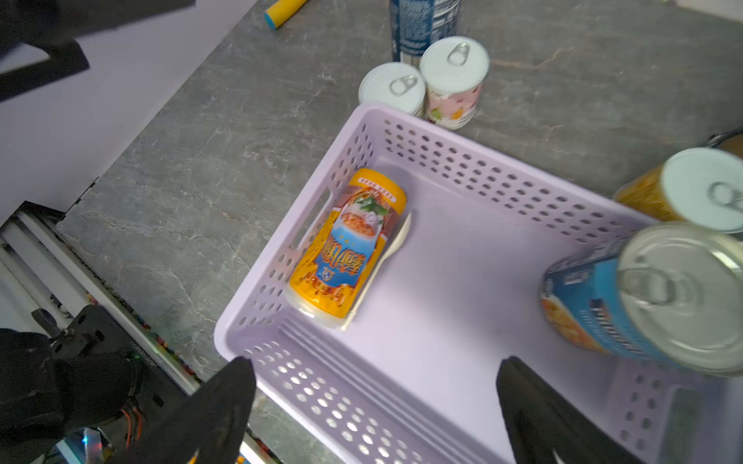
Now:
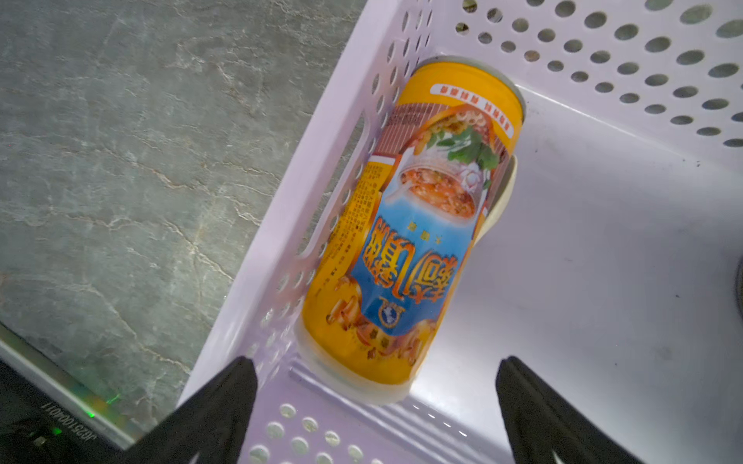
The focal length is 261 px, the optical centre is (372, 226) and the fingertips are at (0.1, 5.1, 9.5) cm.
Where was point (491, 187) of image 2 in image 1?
[385, 224]
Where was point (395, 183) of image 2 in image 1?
[338, 219]
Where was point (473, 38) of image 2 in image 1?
[394, 154]
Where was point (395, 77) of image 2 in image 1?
[347, 173]
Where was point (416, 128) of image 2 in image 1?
[350, 195]
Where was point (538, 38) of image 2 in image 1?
[421, 157]
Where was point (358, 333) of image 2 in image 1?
[312, 284]
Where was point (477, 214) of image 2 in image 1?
[376, 235]
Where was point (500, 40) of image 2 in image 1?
[406, 156]
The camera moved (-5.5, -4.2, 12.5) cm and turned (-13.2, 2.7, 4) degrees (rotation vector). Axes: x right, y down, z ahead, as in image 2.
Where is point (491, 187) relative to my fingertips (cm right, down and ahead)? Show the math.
Match in image 1: (385, 224)
Lens distortion: small
With the camera's turn undone = (385, 224) rotated by (13.2, -2.7, -4) degrees = (371, 162)
Shift in x = 371 - 491 = -120 px
Pixels from centre = 371 - 372 = -1 px
Depth = (focal length × move right - pixels from centre × move ahead) / shift = (261 × (-5.5) - (-1) × 12.5) / (-120) = (-1435.5 - (-12.5)) / (-120) = -1423 / (-120) = 11.9 cm
Right of the camera ≈ 5.4 cm
Down from the camera ≈ -1.6 cm
From the fingertips = (right, down, depth) - fingertips = (5.4, -1.6, 11.9) - (0.1, 5.1, 9.5) = (5.3, -6.7, 2.4) cm
Between the fingers? no
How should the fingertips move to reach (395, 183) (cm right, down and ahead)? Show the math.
Match in image 1: (338, 219)
Lens distortion: small
With the camera's turn undone = (338, 219) rotated by (13.2, -2.7, -4) degrees = (321, 160)
Shift in x = 321 - 395 = -74 px
Pixels from centre = 321 - 372 = -51 px
Depth = (focal length × move right - pixels from centre × move ahead) / shift = (261 × (-5.5) - (-51) × 12.5) / (-74) = (-1435.5 - (-637.5)) / (-74) = -798 / (-74) = 10.8 cm
Right of the camera ≈ 0.9 cm
Down from the camera ≈ -1.6 cm
From the fingertips = (right, down, depth) - fingertips = (0.9, -1.6, 10.8) - (0.1, 5.1, 9.5) = (0.8, -6.7, 1.3) cm
Between the fingers? no
